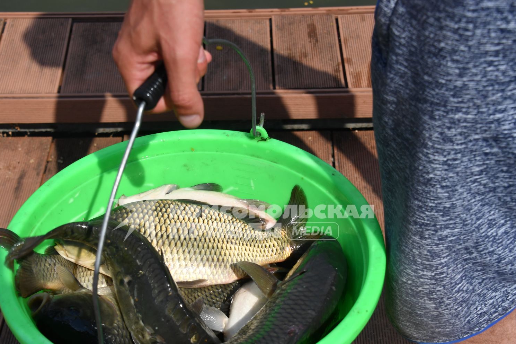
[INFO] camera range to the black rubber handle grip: 57.6 cm
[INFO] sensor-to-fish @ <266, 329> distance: 72.9 cm
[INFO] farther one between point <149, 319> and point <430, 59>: point <149, 319>
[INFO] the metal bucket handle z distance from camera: 57.6 cm
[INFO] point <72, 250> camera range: 83.0 cm
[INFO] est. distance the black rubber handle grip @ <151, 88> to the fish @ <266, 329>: 29.0 cm
